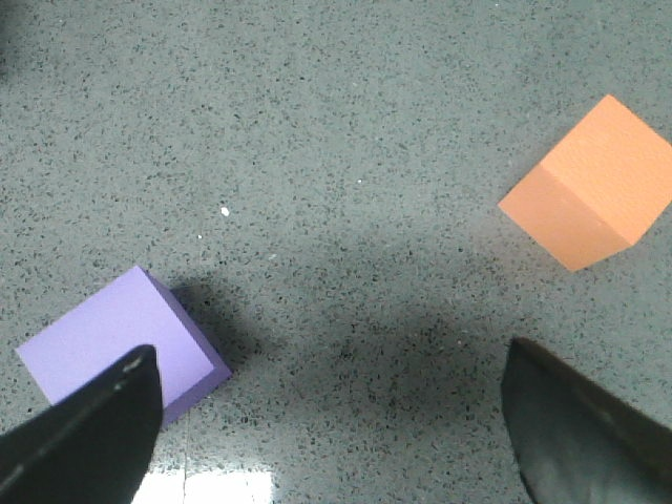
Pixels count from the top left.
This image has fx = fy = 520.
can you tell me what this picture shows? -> it's a view down onto a speckled grey surface with a purple block on the left and an orange block on the right, plus two dark gripper fingers at the bottom.
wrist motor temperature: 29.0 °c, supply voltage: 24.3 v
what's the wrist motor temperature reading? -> 29.0 °c
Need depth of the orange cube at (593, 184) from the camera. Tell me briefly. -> Roughly 26.2 centimeters.
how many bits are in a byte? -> eight bits
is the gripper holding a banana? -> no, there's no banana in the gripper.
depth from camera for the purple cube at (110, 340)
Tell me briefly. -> Looks like 22.6 centimeters.
